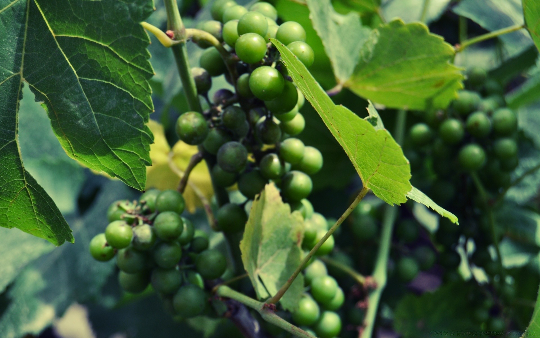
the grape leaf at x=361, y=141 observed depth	22.8 cm
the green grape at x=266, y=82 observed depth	23.5 cm
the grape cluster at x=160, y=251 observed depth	26.6 cm
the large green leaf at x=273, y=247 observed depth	27.2 cm
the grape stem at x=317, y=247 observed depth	24.4 cm
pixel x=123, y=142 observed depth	23.9 cm
